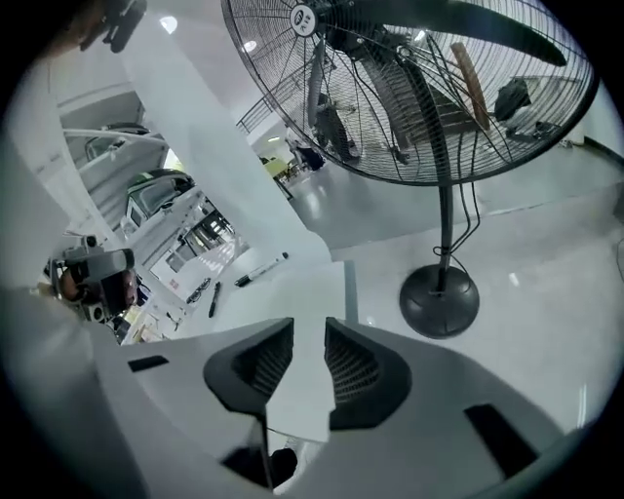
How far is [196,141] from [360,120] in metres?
0.648

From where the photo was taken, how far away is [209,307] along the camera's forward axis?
343mm

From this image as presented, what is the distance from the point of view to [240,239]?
0.817 m

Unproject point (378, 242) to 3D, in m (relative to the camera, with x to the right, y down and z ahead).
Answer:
(0.352, -0.006, 0.739)

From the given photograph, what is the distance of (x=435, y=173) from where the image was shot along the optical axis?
255 millimetres

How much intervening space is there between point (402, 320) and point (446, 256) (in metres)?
0.410

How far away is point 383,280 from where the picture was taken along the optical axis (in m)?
0.838

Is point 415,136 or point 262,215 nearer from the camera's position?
point 415,136

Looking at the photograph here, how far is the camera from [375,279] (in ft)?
2.853

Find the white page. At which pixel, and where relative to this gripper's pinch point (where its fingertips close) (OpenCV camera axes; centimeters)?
(304, 287), offset (-0.5, 1.6, 11.2)

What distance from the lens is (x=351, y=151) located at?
0.376 meters

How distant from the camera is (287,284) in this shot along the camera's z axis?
0.245 meters

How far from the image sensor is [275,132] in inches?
172.32

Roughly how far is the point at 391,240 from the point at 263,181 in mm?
709

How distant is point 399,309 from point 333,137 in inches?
32.25

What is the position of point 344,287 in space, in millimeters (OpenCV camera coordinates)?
(41, 58, 182)

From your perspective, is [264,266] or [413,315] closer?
[264,266]

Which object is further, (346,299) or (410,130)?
(410,130)
